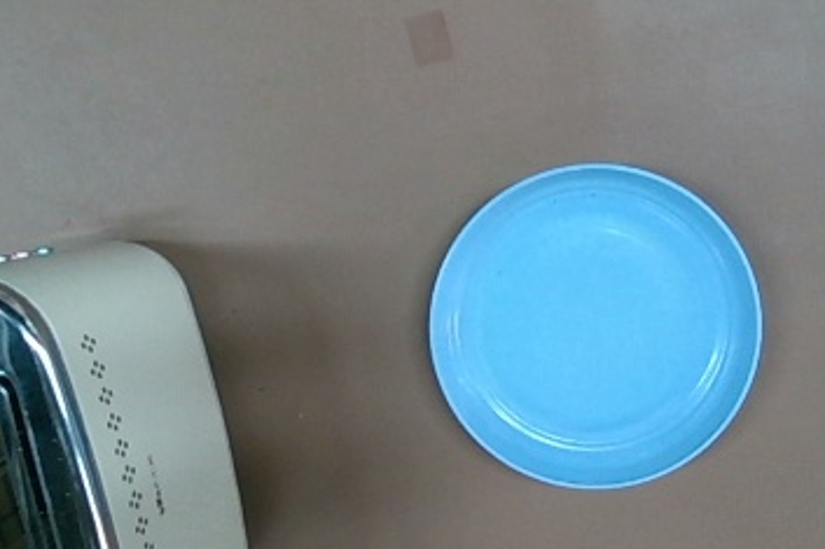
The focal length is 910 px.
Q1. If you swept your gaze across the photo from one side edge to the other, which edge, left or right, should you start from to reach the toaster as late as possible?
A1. Right

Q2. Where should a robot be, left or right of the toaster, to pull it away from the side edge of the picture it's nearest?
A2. Right

